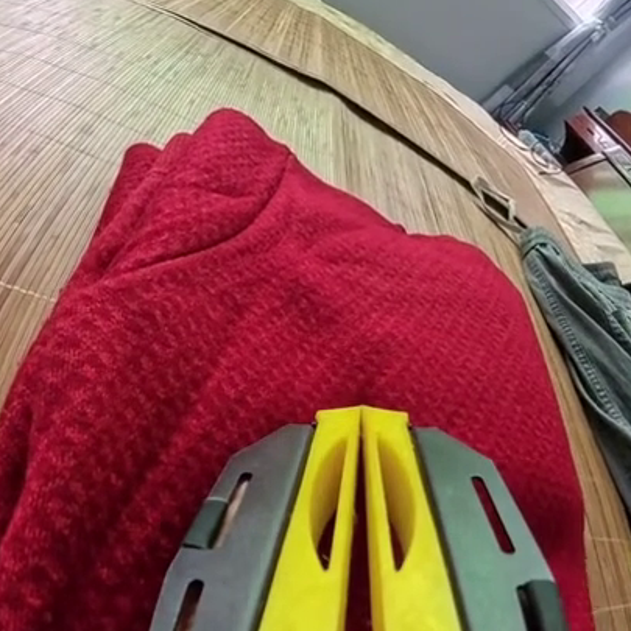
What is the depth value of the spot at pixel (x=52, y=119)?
31.4 cm
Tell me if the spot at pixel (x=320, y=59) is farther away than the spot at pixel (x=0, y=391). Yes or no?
yes
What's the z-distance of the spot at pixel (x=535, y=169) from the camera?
156.2 cm
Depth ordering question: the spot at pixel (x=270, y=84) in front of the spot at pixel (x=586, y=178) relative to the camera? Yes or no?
yes
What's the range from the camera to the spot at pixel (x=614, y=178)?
162.2 cm
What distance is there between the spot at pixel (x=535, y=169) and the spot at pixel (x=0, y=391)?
180.9 cm
